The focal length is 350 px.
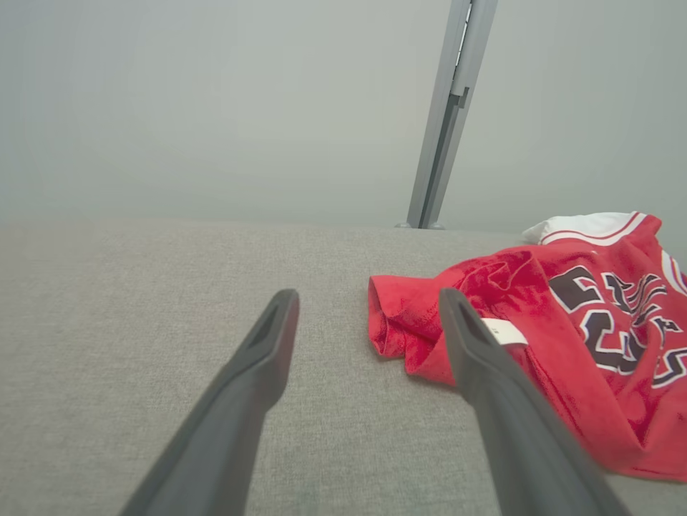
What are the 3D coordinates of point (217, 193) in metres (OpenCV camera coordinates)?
(-0.209, -0.108, 0.610)

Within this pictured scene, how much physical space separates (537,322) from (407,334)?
0.083 m

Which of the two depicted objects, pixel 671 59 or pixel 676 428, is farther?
pixel 671 59

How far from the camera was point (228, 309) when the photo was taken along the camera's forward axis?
25.2 centimetres

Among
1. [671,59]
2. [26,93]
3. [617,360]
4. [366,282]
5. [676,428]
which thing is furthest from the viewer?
[671,59]

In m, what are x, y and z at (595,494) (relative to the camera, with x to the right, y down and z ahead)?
(0.038, 0.036, 0.047)

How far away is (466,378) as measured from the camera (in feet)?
0.258

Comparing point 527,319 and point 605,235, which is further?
point 605,235

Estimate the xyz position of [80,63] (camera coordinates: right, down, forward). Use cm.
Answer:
(-34.2, -25.3, 47.9)

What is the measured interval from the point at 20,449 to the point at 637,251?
47.0 cm

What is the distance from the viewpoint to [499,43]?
0.552 metres

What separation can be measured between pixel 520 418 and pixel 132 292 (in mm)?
277

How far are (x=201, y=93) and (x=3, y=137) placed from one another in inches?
11.00

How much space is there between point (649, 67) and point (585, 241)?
19.79 inches

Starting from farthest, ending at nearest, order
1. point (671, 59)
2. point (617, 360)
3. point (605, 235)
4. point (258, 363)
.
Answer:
point (671, 59) → point (605, 235) → point (617, 360) → point (258, 363)

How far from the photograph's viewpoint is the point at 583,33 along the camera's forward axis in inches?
21.46

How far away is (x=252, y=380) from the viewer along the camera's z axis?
7.3cm

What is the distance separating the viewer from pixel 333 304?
26.4 centimetres

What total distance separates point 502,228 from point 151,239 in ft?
2.107

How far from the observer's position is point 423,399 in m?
0.194

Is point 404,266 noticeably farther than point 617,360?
Yes

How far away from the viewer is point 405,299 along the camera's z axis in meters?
0.232

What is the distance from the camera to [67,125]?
1.707 feet
